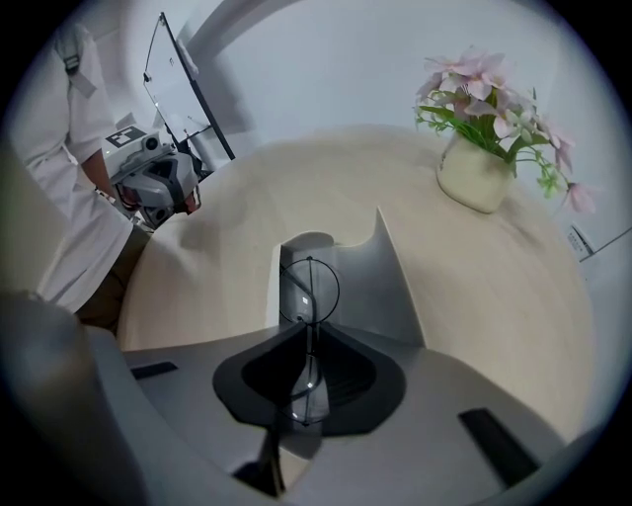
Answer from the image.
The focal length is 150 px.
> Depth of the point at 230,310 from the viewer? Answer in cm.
13.4 cm
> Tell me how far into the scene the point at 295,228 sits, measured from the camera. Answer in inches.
6.9 in
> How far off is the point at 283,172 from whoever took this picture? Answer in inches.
10.2 in
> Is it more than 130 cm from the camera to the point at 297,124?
no
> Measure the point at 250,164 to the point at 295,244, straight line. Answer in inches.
11.9 in
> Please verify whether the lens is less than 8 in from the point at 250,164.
no
